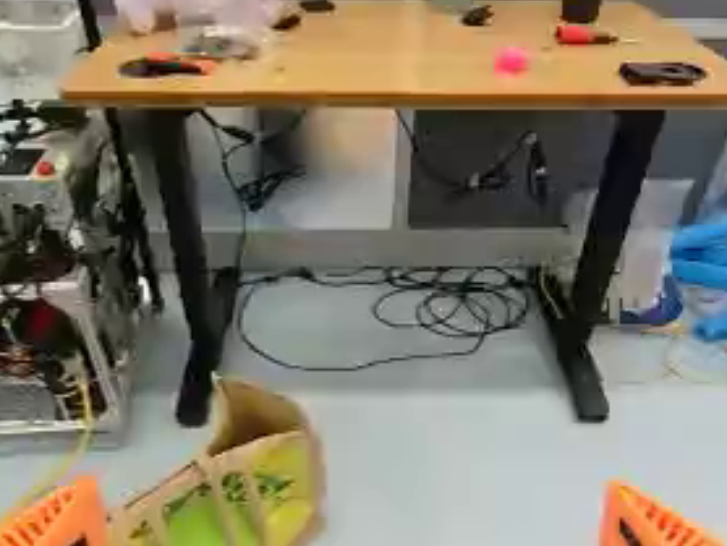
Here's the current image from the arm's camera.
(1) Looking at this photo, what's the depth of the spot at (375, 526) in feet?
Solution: 3.7
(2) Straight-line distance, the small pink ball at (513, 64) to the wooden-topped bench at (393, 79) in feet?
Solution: 0.7
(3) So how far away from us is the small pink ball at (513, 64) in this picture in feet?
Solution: 3.5
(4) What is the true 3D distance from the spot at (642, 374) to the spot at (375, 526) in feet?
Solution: 2.6
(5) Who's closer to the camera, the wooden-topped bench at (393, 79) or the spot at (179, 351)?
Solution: wooden-topped bench at (393, 79)
